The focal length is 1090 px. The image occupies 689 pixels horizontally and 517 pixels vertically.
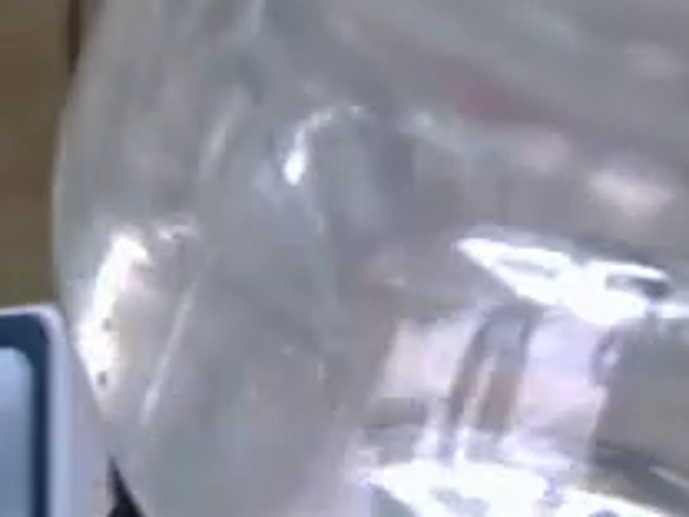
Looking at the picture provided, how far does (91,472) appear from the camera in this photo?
1.229 feet

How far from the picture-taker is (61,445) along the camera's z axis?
1.222ft

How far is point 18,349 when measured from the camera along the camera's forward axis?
39.0 cm

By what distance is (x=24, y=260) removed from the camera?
0.498 m

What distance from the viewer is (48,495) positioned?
37.0cm

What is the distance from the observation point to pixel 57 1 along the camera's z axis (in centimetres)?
54.5

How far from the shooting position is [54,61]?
0.532m

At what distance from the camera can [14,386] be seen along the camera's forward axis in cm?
38.8
